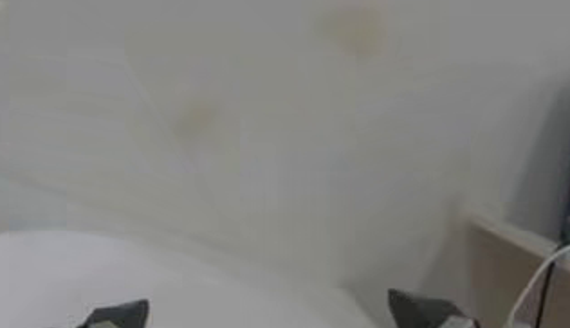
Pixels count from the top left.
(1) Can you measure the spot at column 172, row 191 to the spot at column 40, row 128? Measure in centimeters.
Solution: 18.3 centimeters.
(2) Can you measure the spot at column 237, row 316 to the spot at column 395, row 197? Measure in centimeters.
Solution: 40.1 centimeters.
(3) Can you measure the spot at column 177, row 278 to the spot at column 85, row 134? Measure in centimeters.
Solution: 29.5 centimeters.
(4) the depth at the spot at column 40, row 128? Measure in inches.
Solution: 28.5 inches.
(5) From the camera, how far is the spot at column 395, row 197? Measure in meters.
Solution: 0.847 meters.
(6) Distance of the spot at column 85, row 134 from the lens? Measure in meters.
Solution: 0.737 meters.
